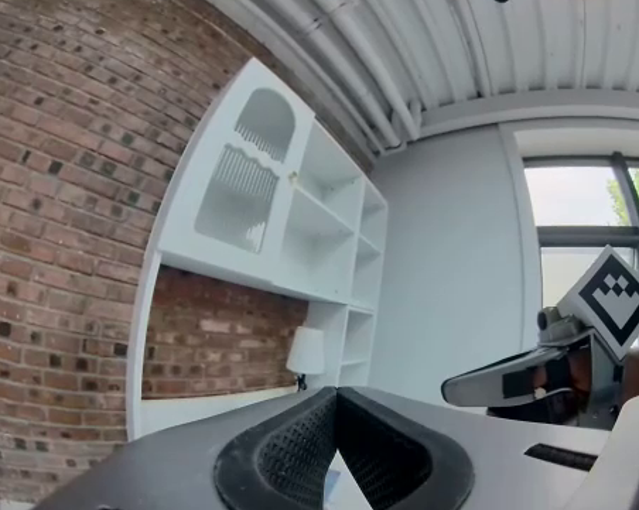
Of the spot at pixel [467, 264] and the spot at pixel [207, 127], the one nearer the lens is the spot at pixel [207, 127].
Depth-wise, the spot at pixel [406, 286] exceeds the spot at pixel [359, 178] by 22.0 cm.
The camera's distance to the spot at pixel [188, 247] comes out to 42.2 cm.
